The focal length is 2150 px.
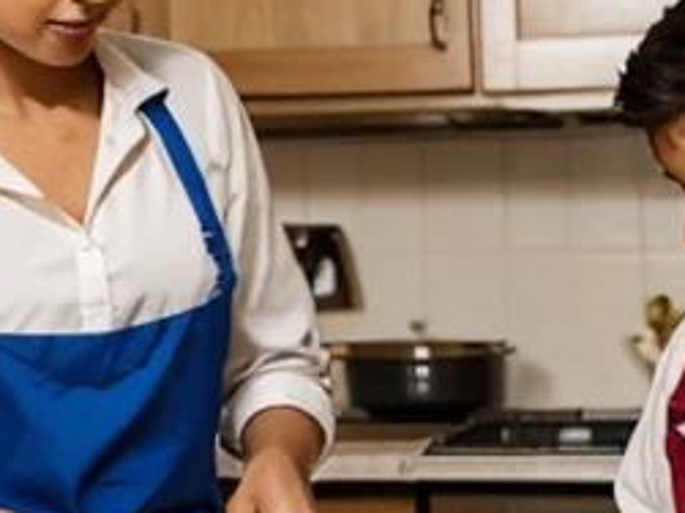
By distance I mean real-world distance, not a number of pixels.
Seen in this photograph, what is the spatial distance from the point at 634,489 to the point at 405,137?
1769 millimetres

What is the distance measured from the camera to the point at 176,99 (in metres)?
1.69

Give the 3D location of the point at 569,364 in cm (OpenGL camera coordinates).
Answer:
(35, -17, -334)

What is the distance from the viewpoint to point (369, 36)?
3.02m

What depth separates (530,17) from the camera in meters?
2.98

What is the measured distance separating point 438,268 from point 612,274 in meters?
0.27

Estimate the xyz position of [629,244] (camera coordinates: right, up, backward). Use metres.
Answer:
(0.44, 0.02, -3.31)

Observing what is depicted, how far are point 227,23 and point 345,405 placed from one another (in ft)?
2.19

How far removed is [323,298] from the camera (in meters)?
3.40

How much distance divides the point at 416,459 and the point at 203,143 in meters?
1.19

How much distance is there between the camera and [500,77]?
9.82 feet

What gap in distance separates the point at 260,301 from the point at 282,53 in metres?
1.35

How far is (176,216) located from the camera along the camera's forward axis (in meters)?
1.63

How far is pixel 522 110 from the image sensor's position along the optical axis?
3.06 metres

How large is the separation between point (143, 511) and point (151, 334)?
133mm

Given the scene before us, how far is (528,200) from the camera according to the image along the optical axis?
11.0 feet

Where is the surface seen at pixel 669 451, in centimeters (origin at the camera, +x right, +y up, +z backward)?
(24, -14, -161)

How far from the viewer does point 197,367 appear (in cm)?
164
